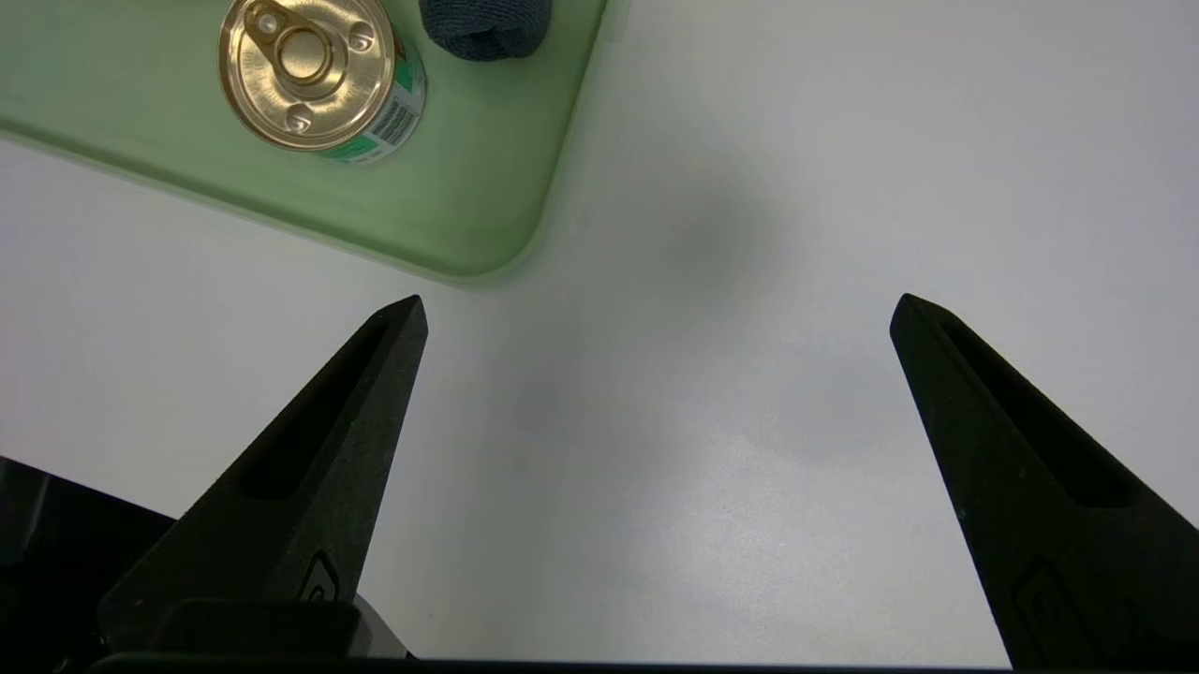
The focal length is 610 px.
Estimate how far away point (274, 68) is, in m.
0.214
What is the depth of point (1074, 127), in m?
0.227
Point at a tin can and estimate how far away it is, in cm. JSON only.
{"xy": [322, 73], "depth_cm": 21.4}
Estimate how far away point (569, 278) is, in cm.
24.7
